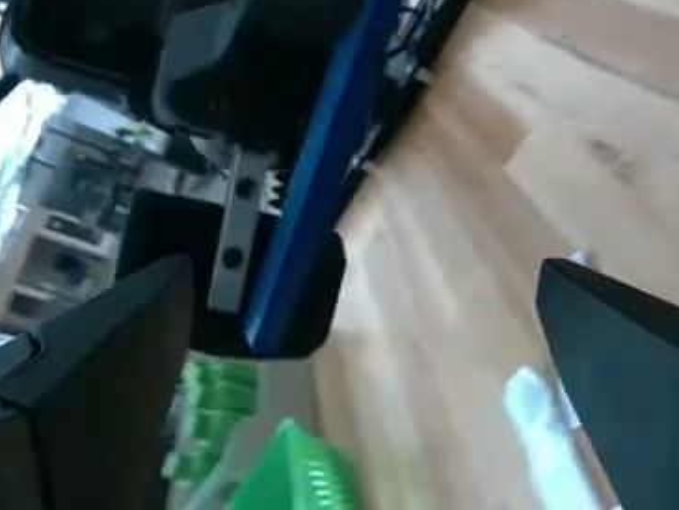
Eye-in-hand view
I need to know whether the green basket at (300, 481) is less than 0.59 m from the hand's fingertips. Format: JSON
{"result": true}
